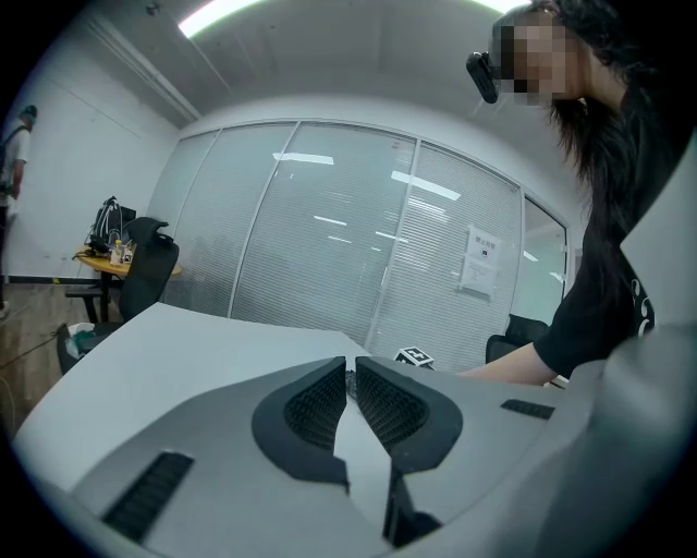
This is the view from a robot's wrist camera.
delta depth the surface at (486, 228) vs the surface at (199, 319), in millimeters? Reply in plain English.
522 mm, approximately.
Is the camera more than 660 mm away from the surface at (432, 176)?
yes
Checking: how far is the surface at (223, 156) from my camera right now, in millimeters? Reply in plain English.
Estimated at 1161 mm.
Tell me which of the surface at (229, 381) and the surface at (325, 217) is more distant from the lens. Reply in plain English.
That would be the surface at (325, 217).
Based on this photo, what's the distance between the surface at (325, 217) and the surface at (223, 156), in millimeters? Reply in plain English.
Roughly 1319 mm.
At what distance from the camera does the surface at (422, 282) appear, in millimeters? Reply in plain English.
About 1060 mm from the camera.
